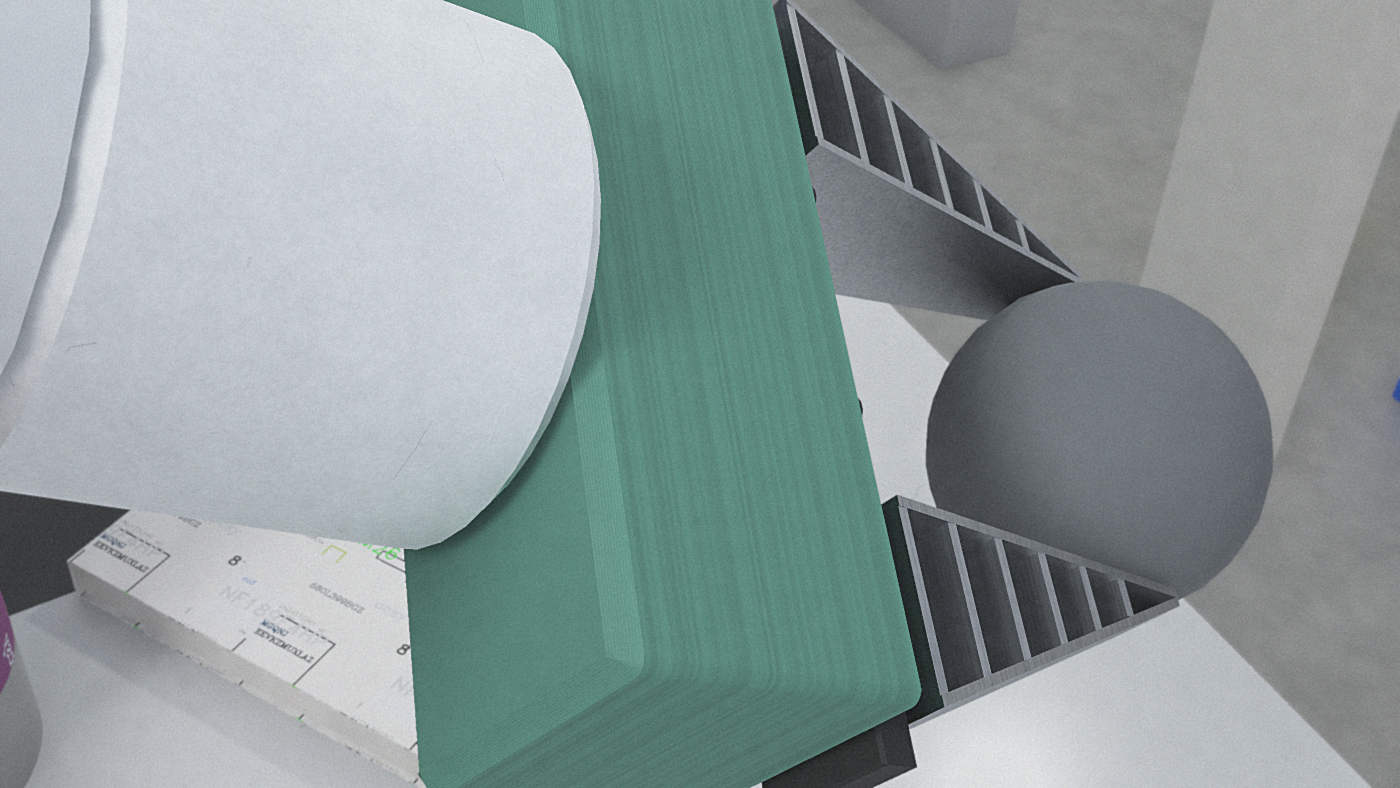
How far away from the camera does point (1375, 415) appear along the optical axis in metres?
2.059

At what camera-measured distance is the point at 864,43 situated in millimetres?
2699

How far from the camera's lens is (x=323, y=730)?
21.19 inches

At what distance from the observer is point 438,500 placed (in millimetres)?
192

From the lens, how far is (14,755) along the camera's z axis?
0.510 metres

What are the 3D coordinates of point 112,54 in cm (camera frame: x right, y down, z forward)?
(-5.5, -3.2, 15.8)

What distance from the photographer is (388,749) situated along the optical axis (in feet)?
1.724

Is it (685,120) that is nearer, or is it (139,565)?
(685,120)

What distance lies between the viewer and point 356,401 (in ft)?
0.580

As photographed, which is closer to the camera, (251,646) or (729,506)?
(729,506)

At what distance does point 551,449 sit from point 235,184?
48 mm

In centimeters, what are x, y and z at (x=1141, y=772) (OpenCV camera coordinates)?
(14.0, 12.0, 54.1)

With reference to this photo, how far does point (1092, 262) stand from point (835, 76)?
2.076m

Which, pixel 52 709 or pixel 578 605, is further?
pixel 52 709

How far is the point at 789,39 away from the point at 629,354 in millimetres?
83

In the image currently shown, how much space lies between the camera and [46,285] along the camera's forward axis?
15.8 centimetres
